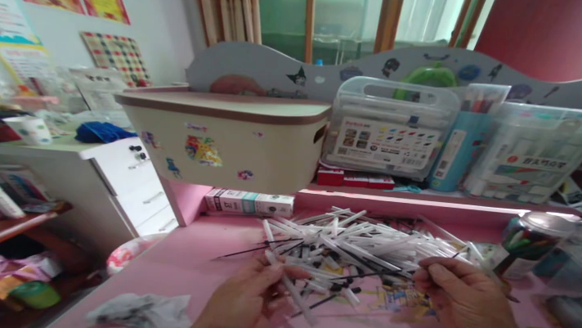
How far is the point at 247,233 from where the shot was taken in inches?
18.22

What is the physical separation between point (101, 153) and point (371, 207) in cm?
82.0

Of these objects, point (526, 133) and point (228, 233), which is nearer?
point (526, 133)

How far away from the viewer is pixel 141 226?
104.7 cm

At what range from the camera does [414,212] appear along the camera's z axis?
48.6cm

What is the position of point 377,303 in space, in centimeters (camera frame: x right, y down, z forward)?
(11.4, 24.7, 28.8)

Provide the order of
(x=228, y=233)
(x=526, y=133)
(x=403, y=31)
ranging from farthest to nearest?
(x=403, y=31)
(x=228, y=233)
(x=526, y=133)

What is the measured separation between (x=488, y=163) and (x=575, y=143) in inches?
3.55

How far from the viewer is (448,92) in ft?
1.110

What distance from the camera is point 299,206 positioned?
1.748 feet

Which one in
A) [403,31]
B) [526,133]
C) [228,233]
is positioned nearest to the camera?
[526,133]

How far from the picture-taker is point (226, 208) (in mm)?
549

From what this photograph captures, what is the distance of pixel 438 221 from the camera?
1.620 ft

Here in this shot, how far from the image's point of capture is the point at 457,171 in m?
0.349

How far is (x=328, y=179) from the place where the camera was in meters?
0.376

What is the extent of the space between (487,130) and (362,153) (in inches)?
6.76

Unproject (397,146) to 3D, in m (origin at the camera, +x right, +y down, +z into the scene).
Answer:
(0.151, -0.032, 0.356)

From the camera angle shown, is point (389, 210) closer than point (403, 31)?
Yes

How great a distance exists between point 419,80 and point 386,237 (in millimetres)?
325

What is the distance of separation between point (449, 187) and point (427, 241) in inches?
5.12

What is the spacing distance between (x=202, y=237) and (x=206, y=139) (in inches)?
10.29

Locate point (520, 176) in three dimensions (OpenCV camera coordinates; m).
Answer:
(0.299, 0.019, 0.297)
